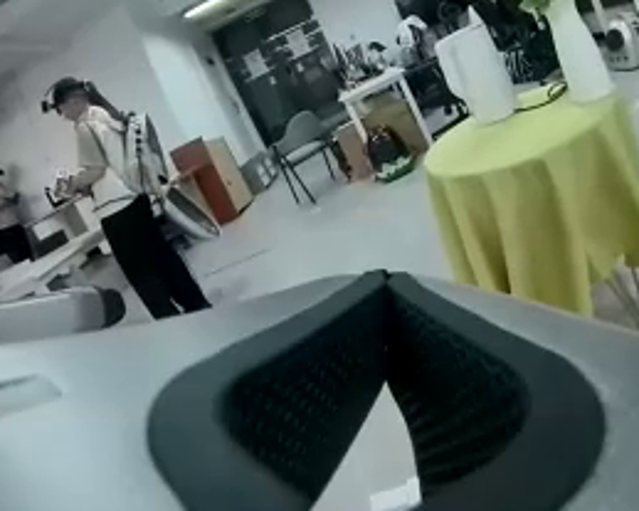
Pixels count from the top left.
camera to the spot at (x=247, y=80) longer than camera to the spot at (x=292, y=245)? Yes.
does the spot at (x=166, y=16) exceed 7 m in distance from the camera No.
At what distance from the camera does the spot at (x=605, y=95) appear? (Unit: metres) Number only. 0.57
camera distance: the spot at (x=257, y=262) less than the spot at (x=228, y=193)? Yes.
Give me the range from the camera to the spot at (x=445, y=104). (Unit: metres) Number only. 2.63
